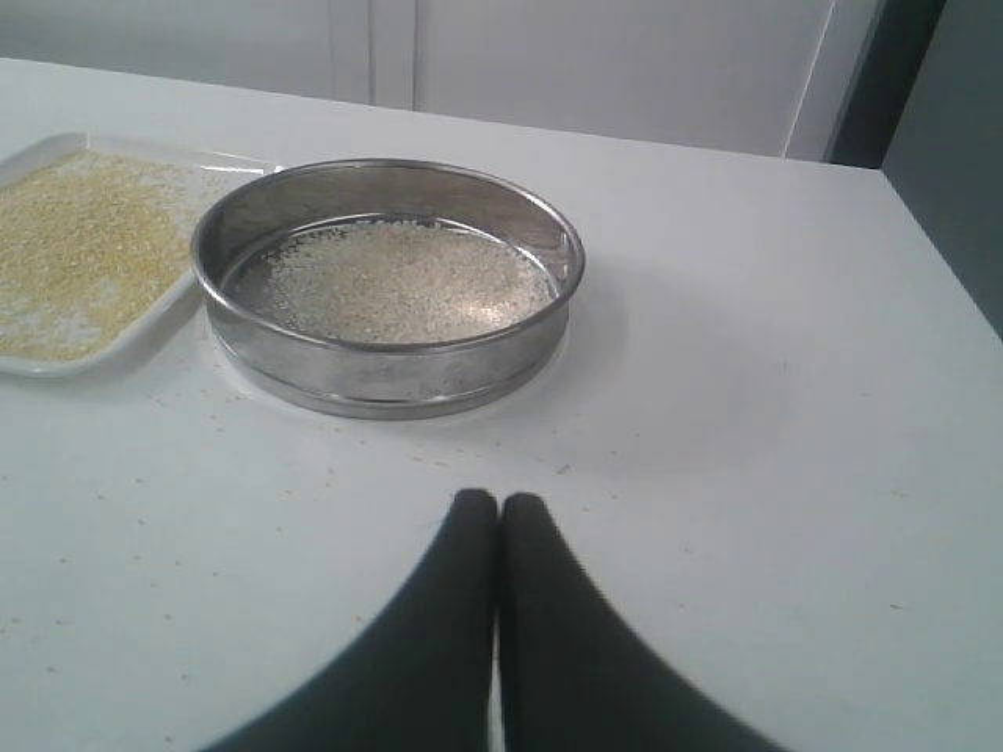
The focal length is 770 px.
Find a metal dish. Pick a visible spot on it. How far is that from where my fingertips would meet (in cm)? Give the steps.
Where the fingertips would meet: at (495, 549), depth ≈ 12.0 cm
Metal dish: at (361, 379), depth ≈ 35.0 cm
Forward = object depth - fingertip depth = 35.0 - 12.0 = 23.0 cm
Right of the fingertips ≈ -6.2 cm
Down from the fingertips ≈ -1.6 cm
Total distance = √(forward² + right² + down²) = √(23.0² + (-6.2)² + (-1.6)²) = 23.9 cm
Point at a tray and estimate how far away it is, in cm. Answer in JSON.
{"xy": [207, 176], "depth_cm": 55.4}
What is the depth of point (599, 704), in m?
0.066
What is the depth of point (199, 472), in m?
0.335
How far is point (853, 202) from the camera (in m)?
0.618
